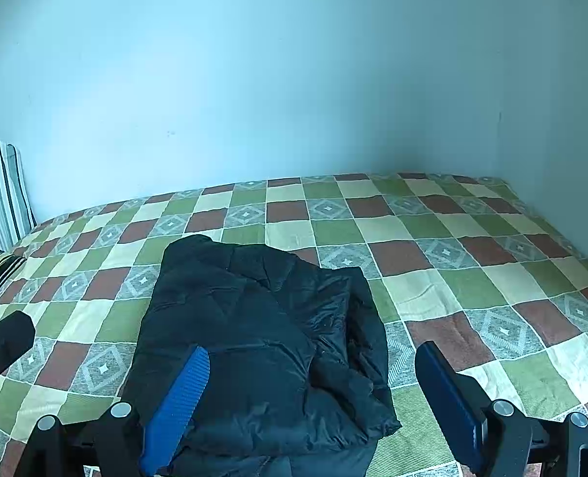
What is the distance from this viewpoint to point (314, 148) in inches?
34.68

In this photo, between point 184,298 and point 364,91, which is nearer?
point 184,298

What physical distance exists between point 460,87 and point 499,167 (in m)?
0.319

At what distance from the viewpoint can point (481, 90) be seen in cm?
77.3

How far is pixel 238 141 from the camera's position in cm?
86.1

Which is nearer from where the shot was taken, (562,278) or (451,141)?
(562,278)

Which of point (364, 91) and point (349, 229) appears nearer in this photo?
point (349, 229)

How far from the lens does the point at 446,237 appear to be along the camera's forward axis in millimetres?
567

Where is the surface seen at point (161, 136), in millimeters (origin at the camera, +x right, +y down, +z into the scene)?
(-416, -328, 838)

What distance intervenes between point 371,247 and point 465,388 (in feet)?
1.592

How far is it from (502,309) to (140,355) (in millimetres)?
490

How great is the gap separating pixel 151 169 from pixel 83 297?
1.698 ft

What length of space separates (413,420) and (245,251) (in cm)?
32.3

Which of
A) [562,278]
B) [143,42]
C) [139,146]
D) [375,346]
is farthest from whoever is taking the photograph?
[139,146]

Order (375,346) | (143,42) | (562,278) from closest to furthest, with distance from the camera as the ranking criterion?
(375,346)
(562,278)
(143,42)

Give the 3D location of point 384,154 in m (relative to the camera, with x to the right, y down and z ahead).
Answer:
(0.281, -0.270, 0.892)

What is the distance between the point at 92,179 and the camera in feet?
2.871

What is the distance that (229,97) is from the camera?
0.800 meters

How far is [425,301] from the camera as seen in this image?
0.404m

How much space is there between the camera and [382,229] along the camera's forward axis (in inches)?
23.92

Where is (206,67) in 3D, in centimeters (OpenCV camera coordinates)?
(-25.8, -50.7, 74.9)

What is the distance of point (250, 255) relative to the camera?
436mm

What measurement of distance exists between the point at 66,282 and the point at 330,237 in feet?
2.000
